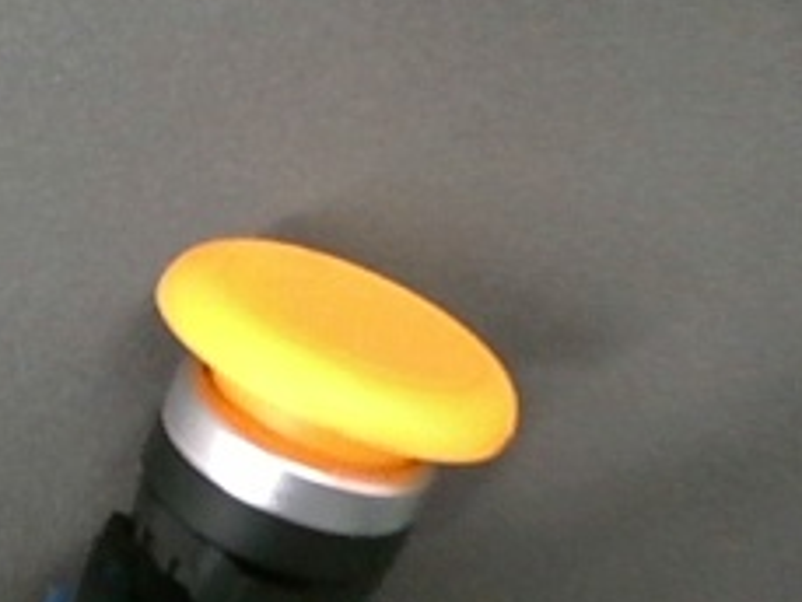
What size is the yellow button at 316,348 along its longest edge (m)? 0.041
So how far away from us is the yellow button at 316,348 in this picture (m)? 0.141
